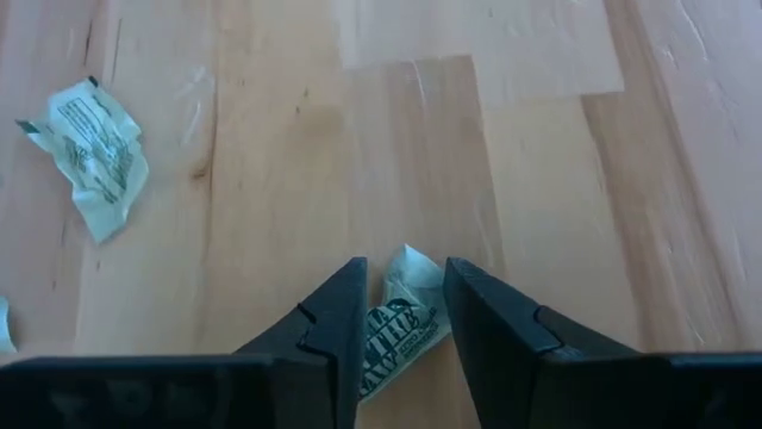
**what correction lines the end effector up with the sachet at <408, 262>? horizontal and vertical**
0.3 cm left; 0.9 cm up.

